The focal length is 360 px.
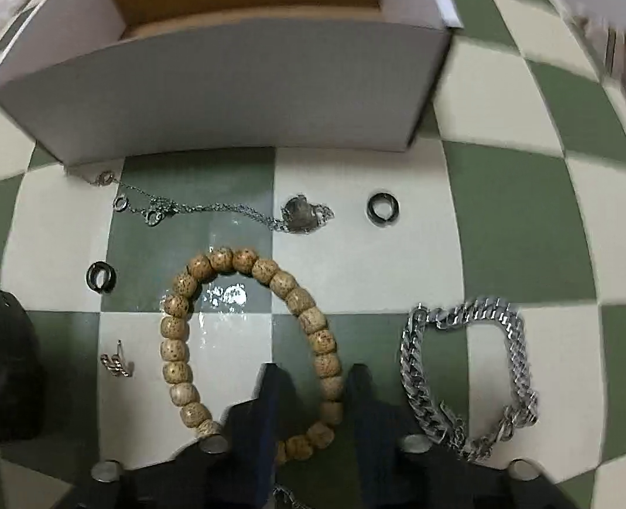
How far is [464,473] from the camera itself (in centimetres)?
5.8

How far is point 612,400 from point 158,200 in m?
0.202

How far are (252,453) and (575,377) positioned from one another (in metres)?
0.120

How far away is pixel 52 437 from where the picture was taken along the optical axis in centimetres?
9.8

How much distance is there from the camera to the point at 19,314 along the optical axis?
11.0 cm

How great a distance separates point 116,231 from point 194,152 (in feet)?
0.141

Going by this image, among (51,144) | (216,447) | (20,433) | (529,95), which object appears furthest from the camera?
(529,95)

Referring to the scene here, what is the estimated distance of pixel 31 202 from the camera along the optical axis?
0.128 m

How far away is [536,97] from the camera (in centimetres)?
14.7

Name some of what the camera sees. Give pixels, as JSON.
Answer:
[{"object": "bead bracelet", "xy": [252, 342]}]

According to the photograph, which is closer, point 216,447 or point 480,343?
point 216,447

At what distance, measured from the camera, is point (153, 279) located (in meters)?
0.117

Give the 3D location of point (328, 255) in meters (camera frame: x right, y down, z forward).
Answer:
(0.005, 0.000, 0.120)

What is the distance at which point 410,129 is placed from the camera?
0.125 metres

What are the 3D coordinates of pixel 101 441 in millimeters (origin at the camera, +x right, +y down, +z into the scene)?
(-75, 64, 99)

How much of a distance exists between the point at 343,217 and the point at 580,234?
104 millimetres

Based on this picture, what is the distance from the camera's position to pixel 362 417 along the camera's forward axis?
83 millimetres

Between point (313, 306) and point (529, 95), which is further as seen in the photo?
point (529, 95)
